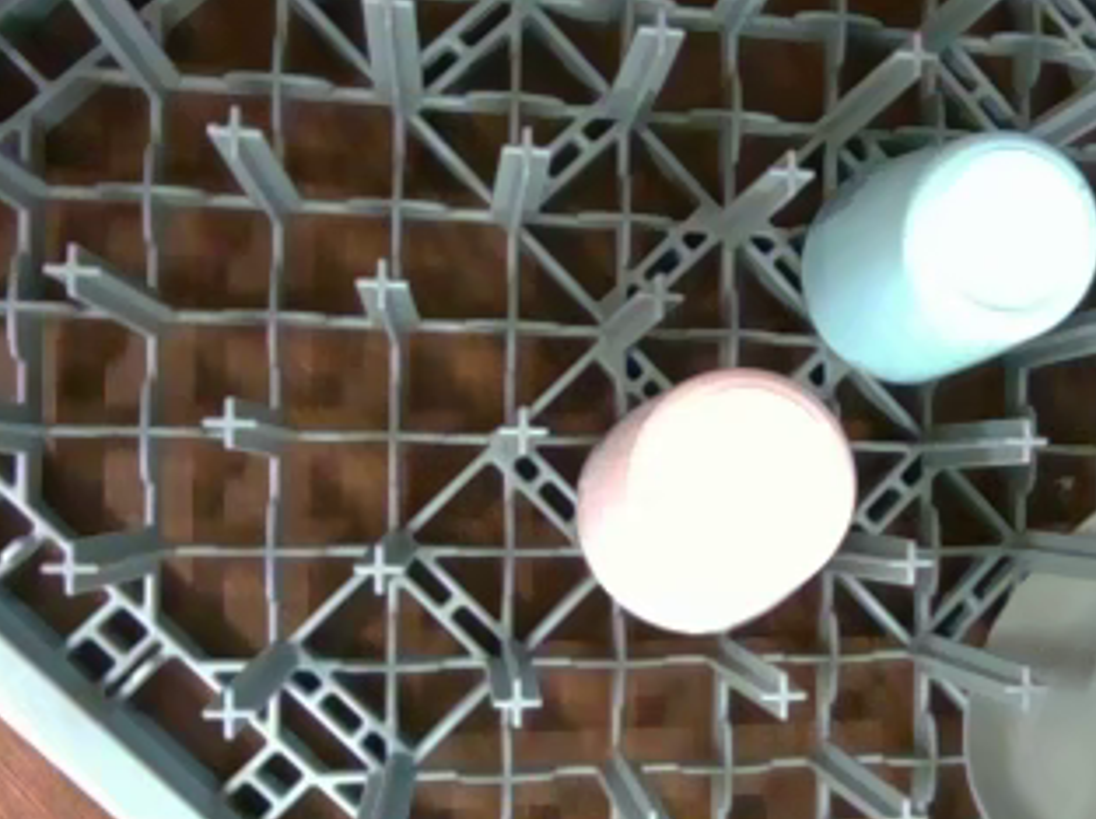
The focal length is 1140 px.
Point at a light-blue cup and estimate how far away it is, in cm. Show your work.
Pixel: (954, 243)
Opposite edges: (918, 156), (986, 358)
Apparent span = √((986 − 918)² + (358 − 156)²) = 213 px
Real span ≈ 5.9 cm
Distance from the camera = focal length × real span / apparent span = 1140 × 5.9 / 213 = 31.6 cm
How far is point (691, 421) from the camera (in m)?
0.283
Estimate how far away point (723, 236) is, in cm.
39.3
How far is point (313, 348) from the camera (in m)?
0.377
